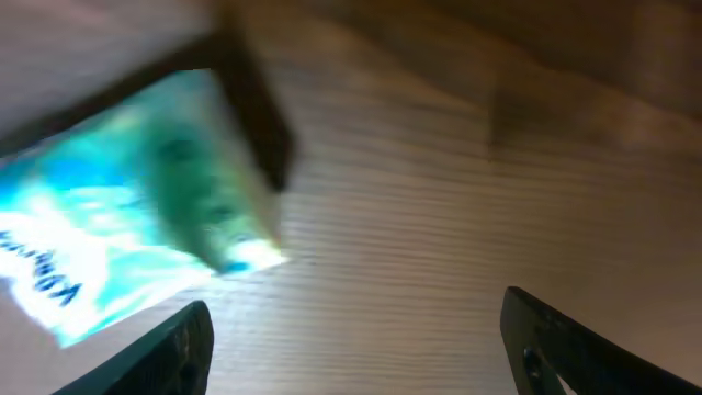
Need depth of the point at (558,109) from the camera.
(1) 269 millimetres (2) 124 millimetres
2

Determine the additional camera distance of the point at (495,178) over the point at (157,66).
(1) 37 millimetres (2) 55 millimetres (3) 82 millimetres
1

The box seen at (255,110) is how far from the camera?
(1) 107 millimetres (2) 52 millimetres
1

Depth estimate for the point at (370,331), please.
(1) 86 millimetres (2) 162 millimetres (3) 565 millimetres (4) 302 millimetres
2

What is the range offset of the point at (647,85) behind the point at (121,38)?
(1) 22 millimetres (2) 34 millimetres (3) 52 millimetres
2

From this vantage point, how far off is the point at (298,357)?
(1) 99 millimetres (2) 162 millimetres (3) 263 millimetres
2

